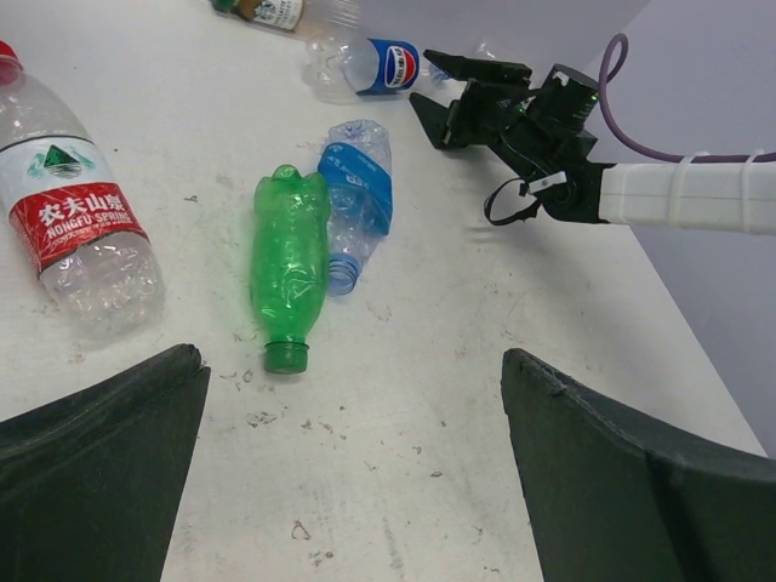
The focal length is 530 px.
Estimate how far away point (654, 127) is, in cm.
80.2
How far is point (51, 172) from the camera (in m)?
0.325
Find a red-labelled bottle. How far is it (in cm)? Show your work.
Pixel: (80, 230)
Endpoints: (6, 211), (103, 158)
Size in the image = √((103 − 6)² + (211 − 158)²) = 111 px
Physical size ≈ 6.8 cm
Distance from the camera = focal length × physical size ÷ size in the image = 530 × 6.8 ÷ 111 = 32.5 cm
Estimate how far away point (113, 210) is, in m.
0.336
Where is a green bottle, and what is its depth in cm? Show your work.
Pixel: (290, 199)
Endpoints: (284, 372), (294, 168)
Size in the image = √((294 − 284)² + (372 − 168)²) = 204 px
Physical size ≈ 15.8 cm
Distance from the camera = focal length × physical size ÷ size in the image = 530 × 15.8 ÷ 204 = 41.0 cm
